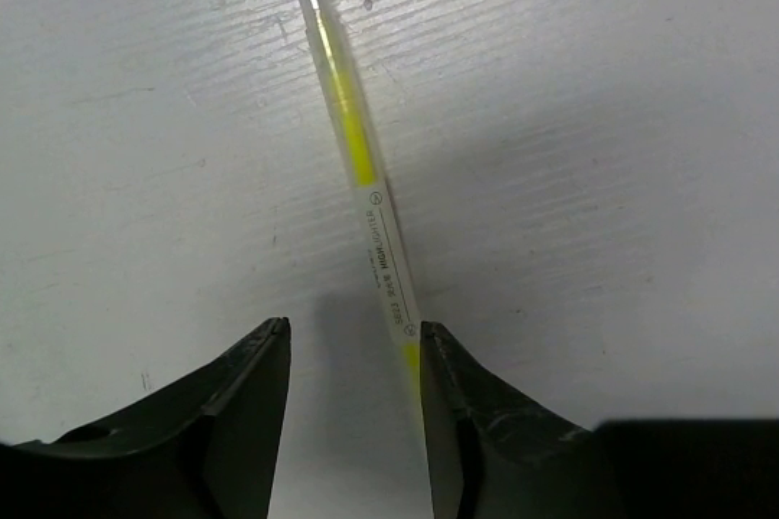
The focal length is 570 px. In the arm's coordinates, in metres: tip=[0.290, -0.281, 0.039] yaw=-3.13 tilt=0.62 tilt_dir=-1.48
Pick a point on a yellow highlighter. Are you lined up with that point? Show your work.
Yellow highlighter: pixel (341, 84)
Where the gripper would land if it went straight down: (361, 304)
Error right in the image ≈ -0.004 m
Error up in the image ≈ 0.064 m
Image right, in the arm's axes = (cos(yaw), sin(yaw)) = (cos(-3.13), sin(-3.13)) = (-1.000, -0.012)
Image up, in the arm's axes = (-sin(yaw), cos(yaw)) = (0.012, -1.000)
Move = error right * image right + error up * image up = -0.004 * (-1.000, -0.012) + 0.064 * (0.012, -1.000) = (0.005, -0.064) m
Target = tip + move = (0.290, -0.281) + (0.005, -0.064) = (0.295, -0.345) m
Distance to move = sqrt(0.005^2 + (-0.064)^2) = 0.064 m
Lined up (within 0.02 m)? 0.064 >= 0.02, so no
